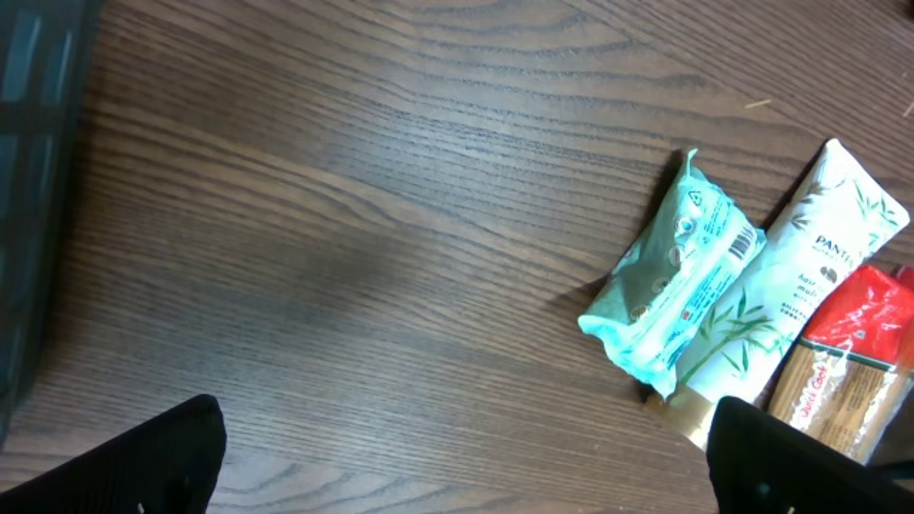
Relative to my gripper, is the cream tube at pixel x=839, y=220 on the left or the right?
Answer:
That's right.
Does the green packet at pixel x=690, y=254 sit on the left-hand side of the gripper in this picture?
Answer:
Nope.
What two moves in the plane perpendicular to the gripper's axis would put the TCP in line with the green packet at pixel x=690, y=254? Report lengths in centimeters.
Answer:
It's 13.1 centimeters right and 4.1 centimeters down in the gripper's frame.
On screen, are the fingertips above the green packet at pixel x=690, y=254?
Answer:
Nope.
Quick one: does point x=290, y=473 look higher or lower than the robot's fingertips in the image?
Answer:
Point x=290, y=473 is lower in the image.
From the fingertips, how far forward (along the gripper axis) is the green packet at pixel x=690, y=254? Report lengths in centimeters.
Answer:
I'd say 16.5 centimeters.
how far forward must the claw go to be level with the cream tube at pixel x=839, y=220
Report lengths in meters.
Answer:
0.200 meters forward.
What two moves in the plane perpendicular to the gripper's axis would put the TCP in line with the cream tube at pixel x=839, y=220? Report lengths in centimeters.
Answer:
In the gripper's frame, pointing the fingers straight at the cream tube at pixel x=839, y=220 calls for a shift of 24.0 centimeters right and 3.4 centimeters down.
